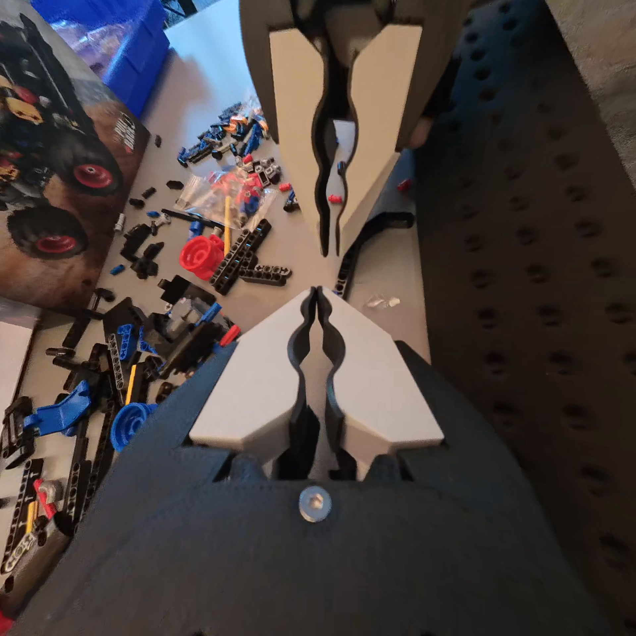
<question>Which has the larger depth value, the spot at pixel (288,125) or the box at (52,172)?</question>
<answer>The box at (52,172).</answer>
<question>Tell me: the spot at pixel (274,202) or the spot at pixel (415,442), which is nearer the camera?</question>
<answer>The spot at pixel (415,442).</answer>
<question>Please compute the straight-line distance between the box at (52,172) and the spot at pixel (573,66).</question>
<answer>0.410 m.</answer>
